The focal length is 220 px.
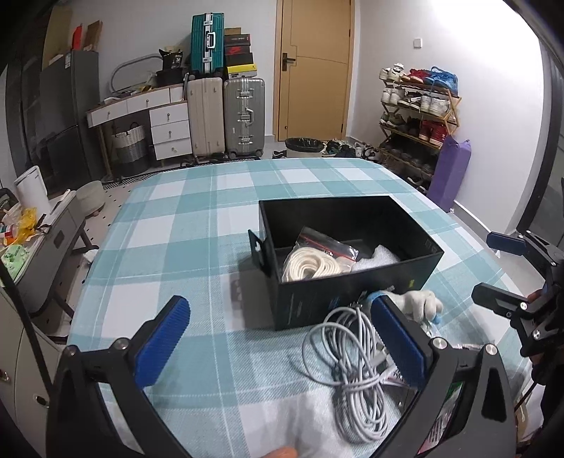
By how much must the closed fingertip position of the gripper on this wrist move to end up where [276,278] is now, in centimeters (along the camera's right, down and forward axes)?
(-0.3, -0.3, 2.3)

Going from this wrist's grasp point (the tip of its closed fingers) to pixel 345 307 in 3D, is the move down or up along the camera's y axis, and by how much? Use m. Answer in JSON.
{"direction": "down", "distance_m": 0.033}

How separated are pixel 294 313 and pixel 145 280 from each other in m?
0.19

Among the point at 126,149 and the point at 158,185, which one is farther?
the point at 126,149

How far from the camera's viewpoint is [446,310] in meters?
0.20

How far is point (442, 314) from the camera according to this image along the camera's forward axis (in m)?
0.20

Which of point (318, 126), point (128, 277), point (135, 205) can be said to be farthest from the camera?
point (318, 126)

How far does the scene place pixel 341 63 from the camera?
6.135 feet

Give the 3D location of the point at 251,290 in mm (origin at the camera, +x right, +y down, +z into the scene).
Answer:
(-32, 61, 230)

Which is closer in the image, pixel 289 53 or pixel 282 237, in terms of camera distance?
pixel 282 237

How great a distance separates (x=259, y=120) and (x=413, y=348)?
1929mm

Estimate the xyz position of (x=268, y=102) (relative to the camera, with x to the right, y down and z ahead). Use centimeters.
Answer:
(-13.4, -141.7, 202.3)

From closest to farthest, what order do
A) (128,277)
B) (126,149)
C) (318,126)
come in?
(128,277) → (126,149) → (318,126)

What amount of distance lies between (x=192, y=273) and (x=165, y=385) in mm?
139

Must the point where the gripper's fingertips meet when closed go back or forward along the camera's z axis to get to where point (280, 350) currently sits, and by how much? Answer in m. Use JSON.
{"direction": "forward", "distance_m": 0.046}

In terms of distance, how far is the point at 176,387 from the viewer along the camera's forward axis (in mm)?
136

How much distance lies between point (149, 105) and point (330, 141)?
1.75 metres

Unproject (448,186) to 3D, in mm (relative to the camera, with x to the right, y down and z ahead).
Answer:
(1113, -318, 1100)

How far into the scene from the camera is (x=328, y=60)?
1824mm

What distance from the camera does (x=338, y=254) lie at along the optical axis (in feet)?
0.85

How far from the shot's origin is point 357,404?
0.12 metres

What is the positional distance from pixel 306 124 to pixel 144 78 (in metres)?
1.81

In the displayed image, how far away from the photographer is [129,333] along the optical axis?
0.17 meters

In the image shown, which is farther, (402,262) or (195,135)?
(195,135)

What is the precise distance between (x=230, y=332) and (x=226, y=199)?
257 mm

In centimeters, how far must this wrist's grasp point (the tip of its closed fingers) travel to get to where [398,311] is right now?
7.0

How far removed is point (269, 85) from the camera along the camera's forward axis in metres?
1.90
